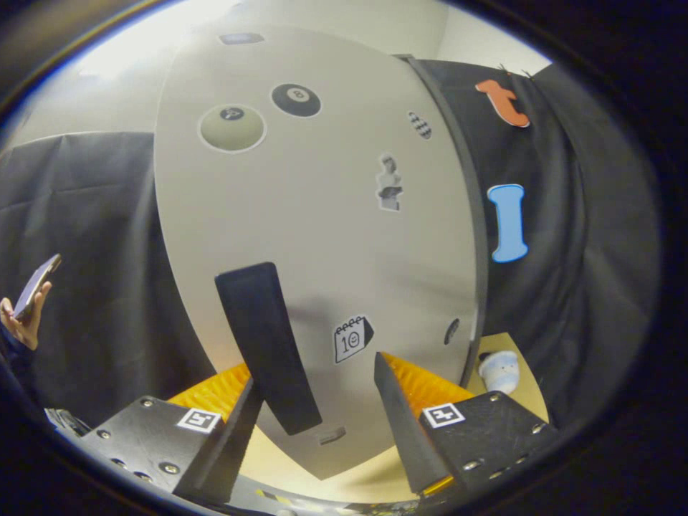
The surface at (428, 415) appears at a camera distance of 6.5 cm.
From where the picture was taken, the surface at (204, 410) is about 6.6 cm away.
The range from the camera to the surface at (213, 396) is 7.9 cm.
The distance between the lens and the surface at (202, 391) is 8.0 cm.
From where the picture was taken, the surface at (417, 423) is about 6.5 cm away.
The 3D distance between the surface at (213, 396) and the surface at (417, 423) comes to 9.1 cm.
